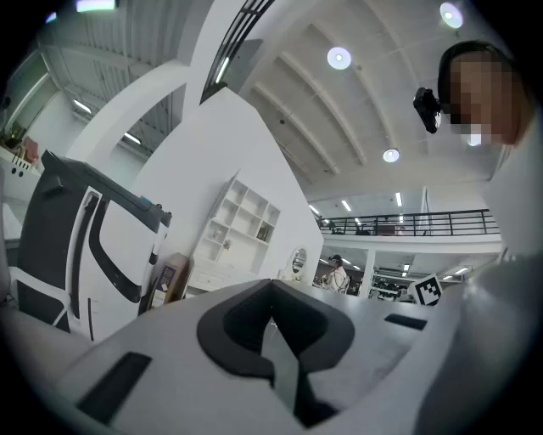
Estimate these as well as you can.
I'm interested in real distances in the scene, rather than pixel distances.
Measured point to point, point 262,199 and point 347,195 are 5.22 m apart.
Relative to the camera, point 334,232 sits at a depth of 5.74 m.
Between point 347,195 and point 231,181, the more distant from the lens is point 347,195.
Point 262,199 is at a depth of 2.07 m.
Looking at point 310,191 and point 299,104, the one further back is point 310,191.
Point 383,170 appears at a camera distance of 4.60 m.
Point 310,191 lies at a distance from point 299,104 of about 4.46 m.
The Euclidean distance from point 231,181 to point 383,170 measures 6.66 m.
